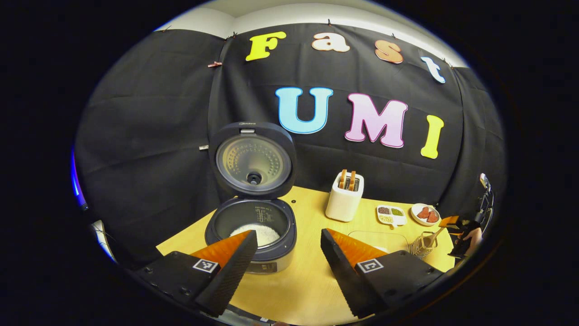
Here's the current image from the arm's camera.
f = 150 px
Operator: Can you tell if point 230,117 is closer to the camera than the rice cooker near 278,249? Answer yes or no.
Robot: No
Operator: Give me the direct distance from point 343,151 to the rice cooker near 278,249.
Robot: 64.0 cm
Operator: What's the camera depth reading for point 343,151?
Robot: 73.8 cm
Operator: Judging by depth only, is point 345,120 nearer to the viewer than point 383,233? Answer yes or no.
Robot: No
